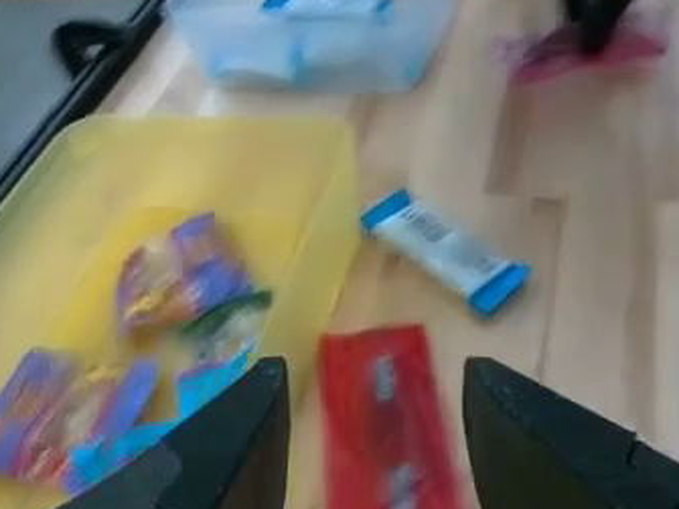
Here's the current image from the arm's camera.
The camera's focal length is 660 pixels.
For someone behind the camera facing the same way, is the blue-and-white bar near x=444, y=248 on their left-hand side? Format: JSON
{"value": "no"}
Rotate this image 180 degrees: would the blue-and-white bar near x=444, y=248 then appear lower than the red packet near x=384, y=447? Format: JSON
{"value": "yes"}
